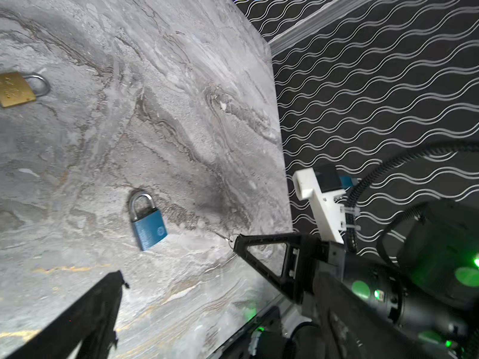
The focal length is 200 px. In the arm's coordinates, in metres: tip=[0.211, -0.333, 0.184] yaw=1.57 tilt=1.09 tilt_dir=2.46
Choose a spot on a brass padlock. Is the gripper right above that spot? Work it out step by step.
Brass padlock: pixel (9, 87)
Spot straight below the gripper: (82, 258)
Gap right in the picture ≈ -0.081 m
Gap up in the picture ≈ 0.133 m
Picture right, in the arm's axes = (cos(yaw), sin(yaw)) = (cos(1.57), sin(1.57)) = (0.001, 1.000)
Picture up, in the arm's axes = (-sin(yaw), cos(yaw)) = (-1.000, 0.001)
Move = gap right × picture right + gap up × picture up = -0.081 × (0.001, 1.000) + 0.133 × (-1.000, 0.001) = (-0.133, -0.081) m
Goal = tip + move = (0.211, -0.333) + (-0.133, -0.081) = (0.078, -0.414) m
Distance to move = √((-0.133)² + (-0.081)²) = 0.156 m
Lined up (within 0.02 m)? 0.156 ≥ 0.02, so no
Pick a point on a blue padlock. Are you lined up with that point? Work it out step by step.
Blue padlock: pixel (149, 227)
Spot straight below the gripper: (82, 258)
Gap right in the picture ≈ 0.061 m
Gap up in the picture ≈ 0.029 m
Picture right, in the arm's axes = (cos(yaw), sin(yaw)) = (cos(1.57), sin(1.57)) = (0.001, 1.000)
Picture up, in the arm's axes = (-sin(yaw), cos(yaw)) = (-1.000, 0.001)
Move = gap right × picture right + gap up × picture up = 0.061 × (0.001, 1.000) + 0.029 × (-1.000, 0.001) = (-0.029, 0.061) m
Goal = tip + move = (0.211, -0.333) + (-0.029, 0.061) = (0.182, -0.272) m
Distance to move = √((-0.029)² + 0.061²) = 0.068 m
Lined up (within 0.02 m)? 0.068 ≥ 0.02, so no
